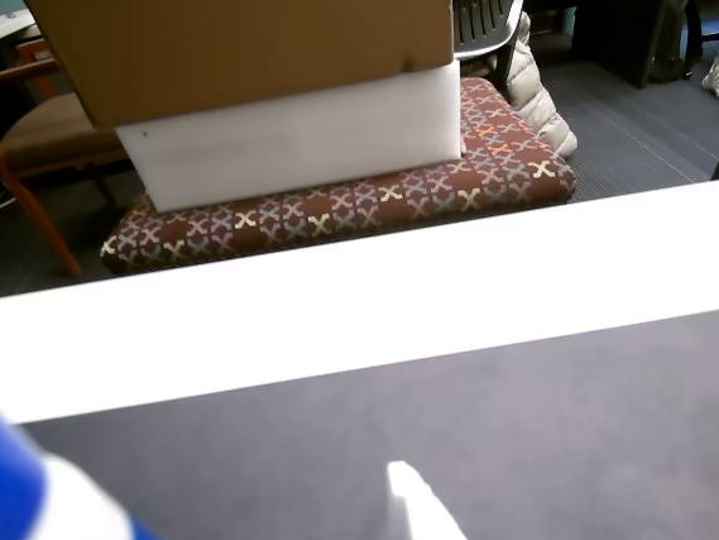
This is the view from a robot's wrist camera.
Input: checking depth order, the cardboard box at (238, 34) or the white block at (288, 135) nearer the camera?
Output: the cardboard box
Input: What's the camera depth reading for the grey mat at (527, 439)?
Output: 0.126 metres
Input: Depth ordering question: the patterned cushion at (339, 202) in front of the spot at pixel (219, 359) relative to the camera? (yes/no)
Output: no
Input: How far is the spot at pixel (115, 343) from where the picture was taken?
Output: 0.185 metres
